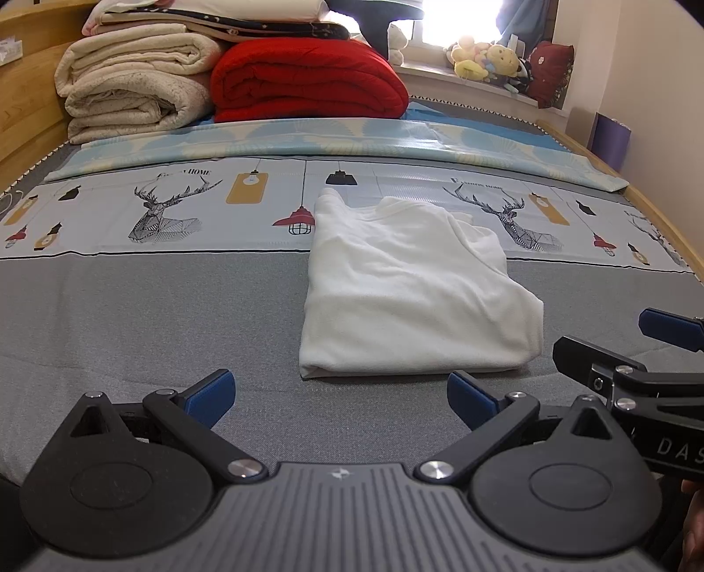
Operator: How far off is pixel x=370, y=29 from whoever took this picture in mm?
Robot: Roughly 823 millimeters from the viewpoint.
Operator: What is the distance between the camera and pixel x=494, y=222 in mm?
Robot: Close to 524 millimeters.
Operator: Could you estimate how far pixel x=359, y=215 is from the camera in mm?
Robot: 433 millimeters from the camera.
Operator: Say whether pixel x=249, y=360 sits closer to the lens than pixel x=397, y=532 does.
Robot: no
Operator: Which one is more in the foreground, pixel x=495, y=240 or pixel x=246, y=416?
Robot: Pixel x=246, y=416, by the look of it.
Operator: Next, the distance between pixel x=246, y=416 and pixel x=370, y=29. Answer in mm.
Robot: The distance is about 1150 millimeters.
